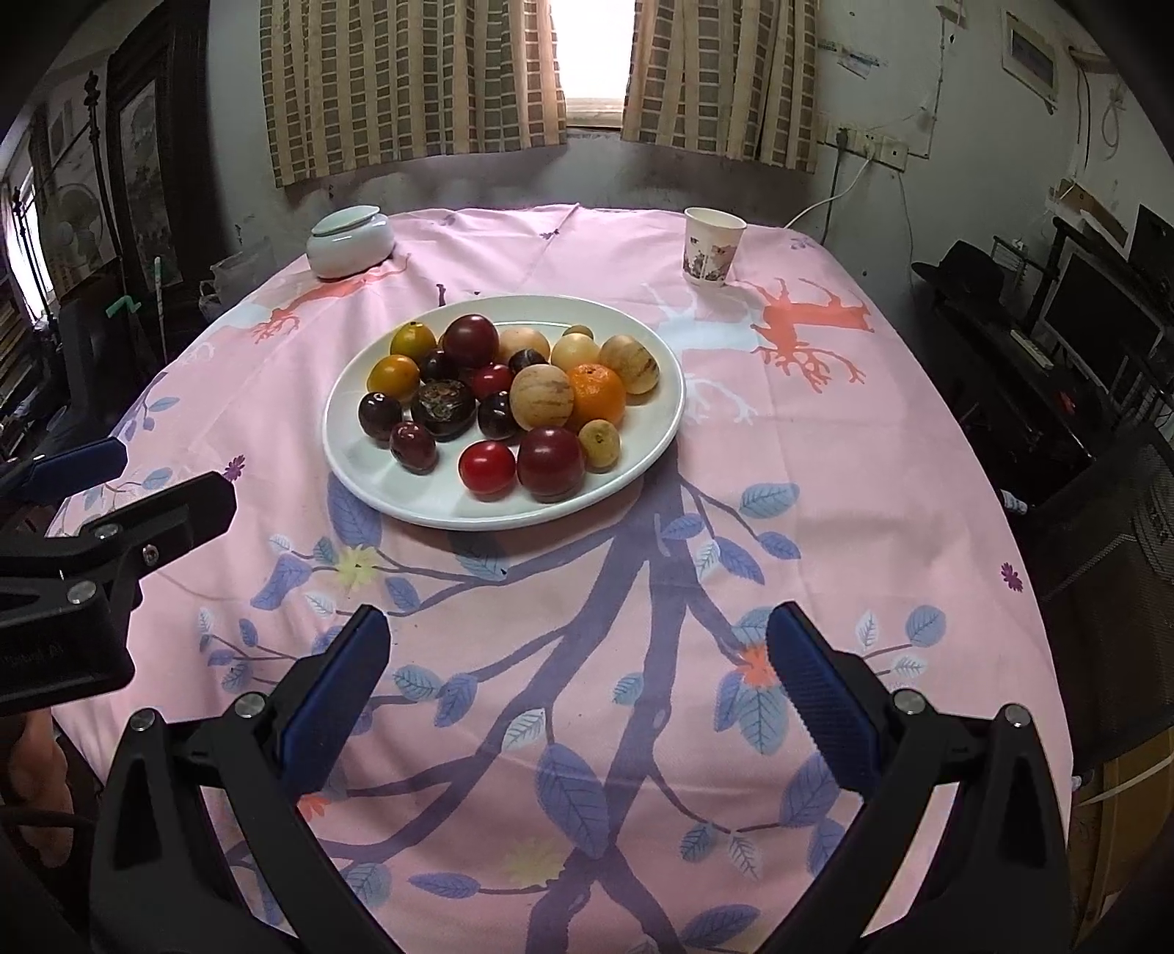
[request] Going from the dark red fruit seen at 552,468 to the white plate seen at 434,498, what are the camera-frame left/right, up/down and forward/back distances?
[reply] left by 7.4 centimetres / down by 1.8 centimetres / forward by 2.0 centimetres
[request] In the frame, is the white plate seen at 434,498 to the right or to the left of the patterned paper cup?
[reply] left
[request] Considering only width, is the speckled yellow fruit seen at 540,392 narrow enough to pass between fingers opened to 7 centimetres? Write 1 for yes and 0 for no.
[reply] 1
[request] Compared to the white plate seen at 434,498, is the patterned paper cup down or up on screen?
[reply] up
